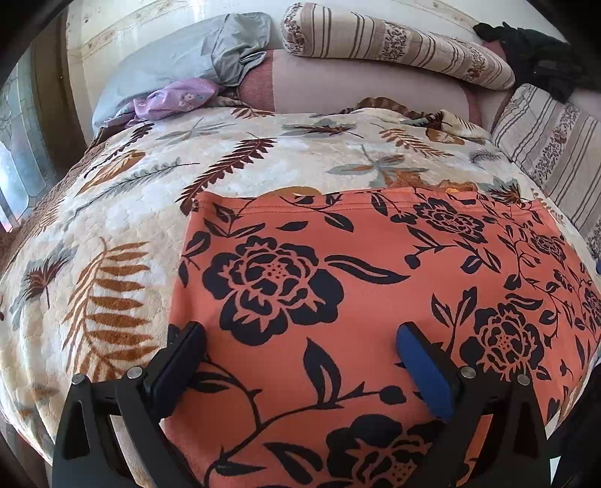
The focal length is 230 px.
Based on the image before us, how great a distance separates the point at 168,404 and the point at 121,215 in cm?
24.6

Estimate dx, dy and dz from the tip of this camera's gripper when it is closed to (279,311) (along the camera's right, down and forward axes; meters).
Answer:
(-0.010, -0.007, -0.014)

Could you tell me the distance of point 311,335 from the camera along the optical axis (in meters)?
0.108

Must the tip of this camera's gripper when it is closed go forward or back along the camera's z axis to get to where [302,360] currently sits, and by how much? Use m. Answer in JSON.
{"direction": "back", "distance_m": 0.031}

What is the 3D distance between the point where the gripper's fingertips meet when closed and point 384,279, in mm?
56

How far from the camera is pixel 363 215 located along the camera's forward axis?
7.03 inches

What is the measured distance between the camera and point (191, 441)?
0.219 ft

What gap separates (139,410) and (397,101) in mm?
715

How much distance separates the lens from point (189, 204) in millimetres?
224

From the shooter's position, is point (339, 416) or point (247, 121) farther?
point (247, 121)

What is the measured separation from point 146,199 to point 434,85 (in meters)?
0.771

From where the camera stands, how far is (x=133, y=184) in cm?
26.3

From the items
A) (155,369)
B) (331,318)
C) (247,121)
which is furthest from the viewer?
(247,121)

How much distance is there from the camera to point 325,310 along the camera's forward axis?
0.385ft

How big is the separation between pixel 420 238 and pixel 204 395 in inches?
6.70

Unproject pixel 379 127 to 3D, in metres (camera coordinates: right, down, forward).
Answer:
(0.174, -0.283, 0.419)

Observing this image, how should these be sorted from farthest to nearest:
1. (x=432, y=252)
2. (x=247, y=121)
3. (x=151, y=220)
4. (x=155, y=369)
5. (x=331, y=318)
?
(x=247, y=121) > (x=151, y=220) > (x=432, y=252) > (x=331, y=318) > (x=155, y=369)

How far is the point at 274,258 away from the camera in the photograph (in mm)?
141

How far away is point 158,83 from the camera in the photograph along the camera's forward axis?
1.356 ft

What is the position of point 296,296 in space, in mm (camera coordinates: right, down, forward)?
(-2, 20, 122)

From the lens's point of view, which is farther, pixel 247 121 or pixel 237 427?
pixel 247 121

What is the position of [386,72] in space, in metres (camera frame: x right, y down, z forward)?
(0.239, -0.510, 0.443)

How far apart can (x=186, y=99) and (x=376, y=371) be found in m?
0.622

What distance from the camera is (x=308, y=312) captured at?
0.382 ft

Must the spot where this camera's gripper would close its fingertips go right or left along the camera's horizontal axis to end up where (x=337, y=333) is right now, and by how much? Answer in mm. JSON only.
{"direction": "right", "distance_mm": 19}

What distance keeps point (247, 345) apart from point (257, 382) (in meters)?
0.020

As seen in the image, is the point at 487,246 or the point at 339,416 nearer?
the point at 339,416
